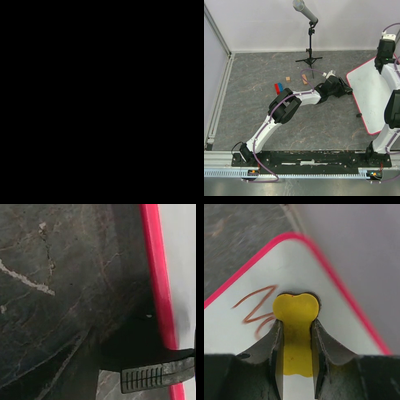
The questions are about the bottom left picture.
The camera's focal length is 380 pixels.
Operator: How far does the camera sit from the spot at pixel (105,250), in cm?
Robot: The camera is 15.1 cm from the spot at pixel (105,250).
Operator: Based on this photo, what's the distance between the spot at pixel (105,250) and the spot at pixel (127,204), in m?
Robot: ~0.023 m
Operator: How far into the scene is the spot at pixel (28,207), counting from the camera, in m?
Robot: About 0.118 m.
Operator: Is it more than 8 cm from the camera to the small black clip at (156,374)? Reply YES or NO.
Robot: YES.
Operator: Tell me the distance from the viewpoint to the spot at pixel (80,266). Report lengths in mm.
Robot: Around 142 mm.
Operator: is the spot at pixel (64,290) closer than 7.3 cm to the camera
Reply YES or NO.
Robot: NO.
